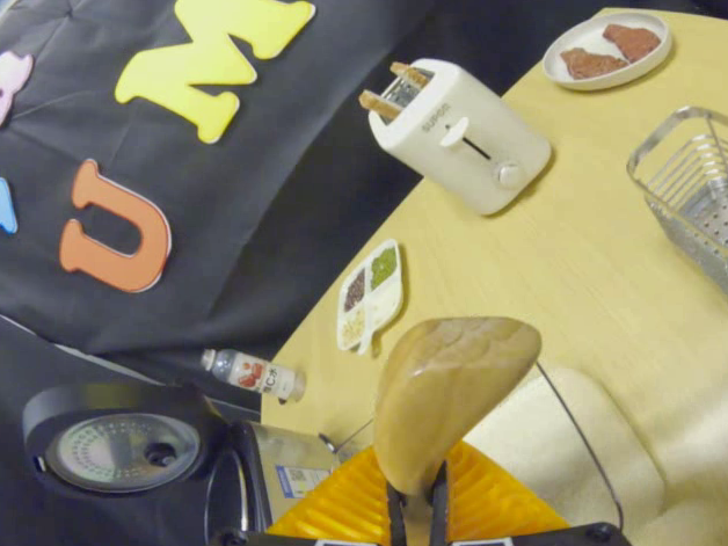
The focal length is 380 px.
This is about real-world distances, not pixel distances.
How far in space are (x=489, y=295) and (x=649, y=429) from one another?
230 millimetres

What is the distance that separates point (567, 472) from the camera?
18.6 centimetres

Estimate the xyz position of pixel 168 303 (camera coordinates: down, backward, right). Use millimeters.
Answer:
(74, -796, -465)

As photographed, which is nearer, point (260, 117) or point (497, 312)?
point (497, 312)

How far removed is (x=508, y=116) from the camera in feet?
1.039

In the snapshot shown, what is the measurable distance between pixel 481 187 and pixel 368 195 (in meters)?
0.397

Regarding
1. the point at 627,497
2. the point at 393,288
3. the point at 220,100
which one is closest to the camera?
the point at 627,497

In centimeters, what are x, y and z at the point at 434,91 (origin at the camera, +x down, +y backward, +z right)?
(-20.1, -31.7, 6.2)

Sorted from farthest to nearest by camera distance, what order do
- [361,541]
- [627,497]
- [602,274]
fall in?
1. [602,274]
2. [627,497]
3. [361,541]

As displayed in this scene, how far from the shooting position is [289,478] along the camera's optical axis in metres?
0.287

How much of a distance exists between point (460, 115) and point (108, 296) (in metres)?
0.856

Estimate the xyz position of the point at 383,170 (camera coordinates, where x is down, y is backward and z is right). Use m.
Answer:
(-0.226, -0.707, 0.034)

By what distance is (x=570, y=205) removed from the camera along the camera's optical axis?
324 millimetres

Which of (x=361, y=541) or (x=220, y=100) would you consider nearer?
(x=361, y=541)

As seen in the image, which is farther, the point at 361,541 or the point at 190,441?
the point at 190,441

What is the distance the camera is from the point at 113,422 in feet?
0.853

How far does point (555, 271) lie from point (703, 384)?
182 millimetres

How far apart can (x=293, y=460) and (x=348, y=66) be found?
2.256 feet

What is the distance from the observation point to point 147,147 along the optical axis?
25.25 inches

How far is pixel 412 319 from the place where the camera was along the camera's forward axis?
47.7cm

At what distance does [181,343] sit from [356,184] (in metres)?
0.599

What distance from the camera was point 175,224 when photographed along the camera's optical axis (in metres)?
0.731

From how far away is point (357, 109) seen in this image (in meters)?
0.636
